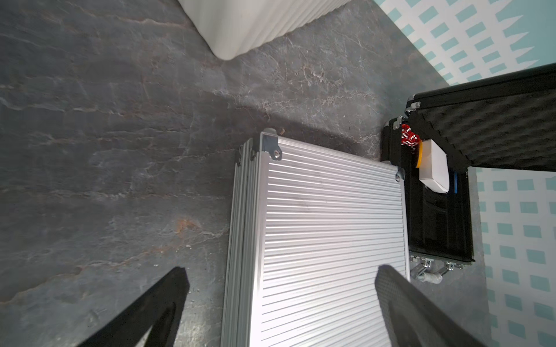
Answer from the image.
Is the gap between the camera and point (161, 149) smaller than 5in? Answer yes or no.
No.
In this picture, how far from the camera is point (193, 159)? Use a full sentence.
Point (193, 159) appears at a camera distance of 18.0cm.
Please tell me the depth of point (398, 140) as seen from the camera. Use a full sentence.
The distance between the lens and point (398, 140) is 31.7cm.
